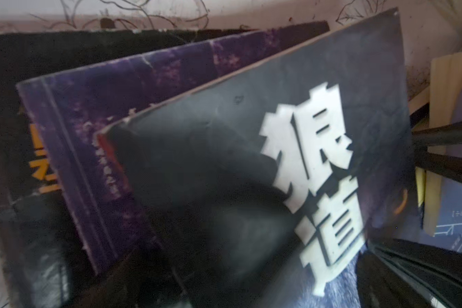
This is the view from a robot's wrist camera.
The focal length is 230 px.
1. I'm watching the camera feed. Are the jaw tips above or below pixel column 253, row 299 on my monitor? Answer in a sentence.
The jaw tips appear above pixel column 253, row 299 in the camera image.
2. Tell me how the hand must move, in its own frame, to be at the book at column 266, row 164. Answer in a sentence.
Move the gripper 0.8cm right, 3.4cm up and 1.7cm forward.
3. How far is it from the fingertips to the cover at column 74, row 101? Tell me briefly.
8.7cm from the fingertips.
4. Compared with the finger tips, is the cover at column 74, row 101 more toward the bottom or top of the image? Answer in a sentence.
The cover at column 74, row 101 is nearer the top of the image than the finger tips.
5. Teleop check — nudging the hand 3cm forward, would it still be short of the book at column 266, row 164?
No
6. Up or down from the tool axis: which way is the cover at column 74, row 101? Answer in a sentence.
Move up.
